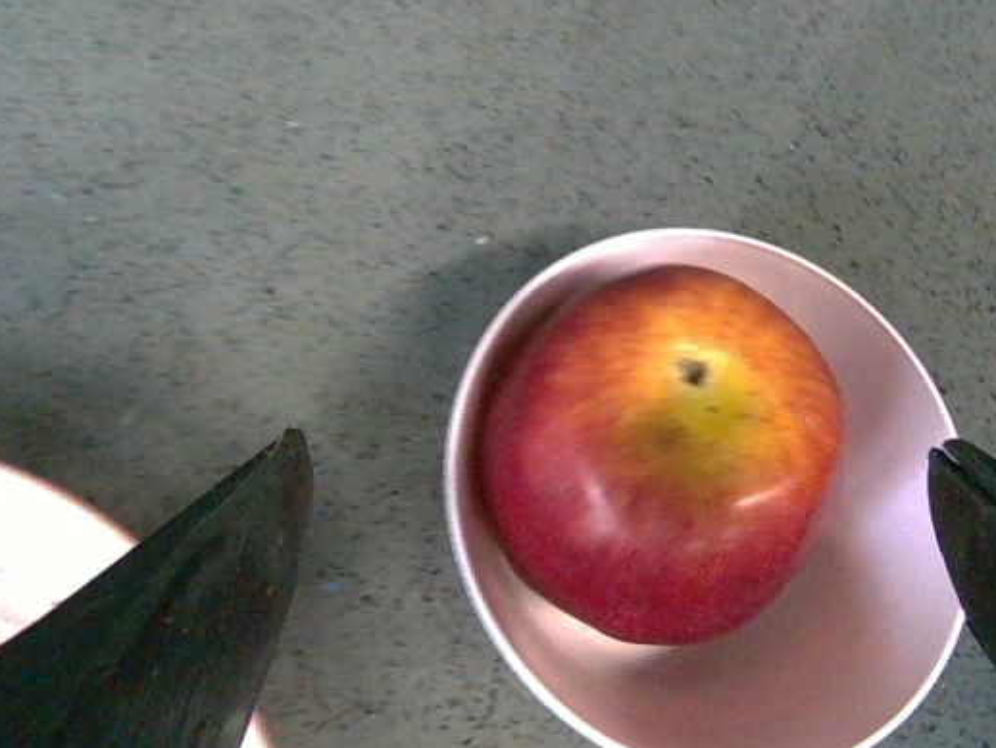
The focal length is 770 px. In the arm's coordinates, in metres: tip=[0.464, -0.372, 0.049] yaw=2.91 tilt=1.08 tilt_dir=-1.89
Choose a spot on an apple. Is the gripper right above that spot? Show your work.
Apple: pixel (662, 433)
Going straight down, the gripper lands at: (540, 556)
Offset right in the picture ~ 0.019 m
Offset up in the picture ~ 0.019 m
Picture right, in the arm's axes = (cos(yaw), sin(yaw)) = (cos(2.91), sin(2.91)) = (-0.973, 0.230)
Picture up, in the arm's axes = (-sin(yaw), cos(yaw)) = (-0.230, -0.973)
Move = offset right * picture right + offset up * picture up = 0.019 * (-0.973, 0.230) + 0.019 * (-0.230, -0.973) = (-0.023, -0.014) m
Target = tip + move = (0.464, -0.372) + (-0.023, -0.014) = (0.441, -0.386) m
Length of the move = sqrt((-0.023)**2 + (-0.014)**2) = 0.027 m
Lined up (within 0.02 m)? 0.027 >= 0.02, so no
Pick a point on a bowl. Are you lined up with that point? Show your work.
Bowl: pixel (845, 654)
Going straight down, the gripper lands at: (540, 556)
Offset right in the picture ~ 0.068 m
Offset up in the picture ~ -0.014 m
Picture right, in the arm's axes = (cos(yaw), sin(yaw)) = (cos(2.91), sin(2.91)) = (-0.973, 0.230)
Picture up, in the arm's axes = (-sin(yaw), cos(yaw)) = (-0.230, -0.973)
Move = offset right * picture right + offset up * picture up = 0.068 * (-0.973, 0.230) + (-0.014) * (-0.230, -0.973) = (-0.063, 0.029) m
Target = tip + move = (0.464, -0.372) + (-0.063, 0.029) = (0.401, -0.343) m
Length of the move = sqrt((-0.063)**2 + 0.029**2) = 0.069 m
Lined up (within 0.02 m)? 0.069 >= 0.02, so no
